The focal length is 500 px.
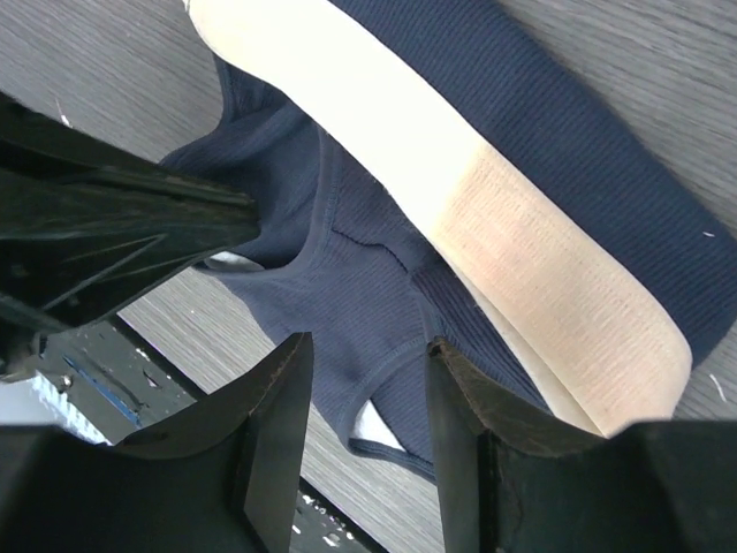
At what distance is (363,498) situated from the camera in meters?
0.257

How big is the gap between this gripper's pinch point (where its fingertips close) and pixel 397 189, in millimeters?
53

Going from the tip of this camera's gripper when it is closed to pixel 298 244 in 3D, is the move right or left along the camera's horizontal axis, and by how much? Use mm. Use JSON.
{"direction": "left", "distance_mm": 29}

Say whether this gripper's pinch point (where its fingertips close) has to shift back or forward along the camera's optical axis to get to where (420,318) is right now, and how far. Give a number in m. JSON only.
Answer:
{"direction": "forward", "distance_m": 0.051}

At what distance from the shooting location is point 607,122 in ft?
0.479

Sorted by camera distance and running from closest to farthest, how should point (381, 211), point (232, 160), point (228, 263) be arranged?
point (381, 211), point (232, 160), point (228, 263)

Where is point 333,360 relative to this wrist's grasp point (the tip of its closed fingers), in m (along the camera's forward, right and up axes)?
(0.077, -0.015, -0.018)

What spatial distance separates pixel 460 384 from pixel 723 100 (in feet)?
0.367

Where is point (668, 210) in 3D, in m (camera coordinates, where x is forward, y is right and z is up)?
(0.142, 0.087, 0.019)

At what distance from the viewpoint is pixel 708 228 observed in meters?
0.140

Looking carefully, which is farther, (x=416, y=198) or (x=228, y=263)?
(x=228, y=263)

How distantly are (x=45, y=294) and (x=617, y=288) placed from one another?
176 millimetres

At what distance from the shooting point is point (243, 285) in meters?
0.237

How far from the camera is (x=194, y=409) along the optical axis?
90 millimetres

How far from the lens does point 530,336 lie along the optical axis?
148 millimetres

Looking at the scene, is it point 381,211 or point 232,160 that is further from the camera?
point 232,160

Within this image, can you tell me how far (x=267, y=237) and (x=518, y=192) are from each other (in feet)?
0.369

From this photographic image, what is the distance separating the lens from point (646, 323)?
0.137 metres

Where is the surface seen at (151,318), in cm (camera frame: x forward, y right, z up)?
(30.3, -13.1, -2.6)

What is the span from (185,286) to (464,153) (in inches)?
7.18

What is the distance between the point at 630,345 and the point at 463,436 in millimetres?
80

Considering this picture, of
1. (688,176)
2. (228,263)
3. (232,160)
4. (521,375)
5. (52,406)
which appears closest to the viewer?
(688,176)

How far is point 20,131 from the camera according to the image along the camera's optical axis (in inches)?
5.51

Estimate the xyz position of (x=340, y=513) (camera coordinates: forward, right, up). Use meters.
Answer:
(0.271, -0.015, -0.130)

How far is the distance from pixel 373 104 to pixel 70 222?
9.9cm

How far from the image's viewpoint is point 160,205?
6.55 inches

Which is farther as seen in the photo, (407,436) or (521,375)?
(407,436)
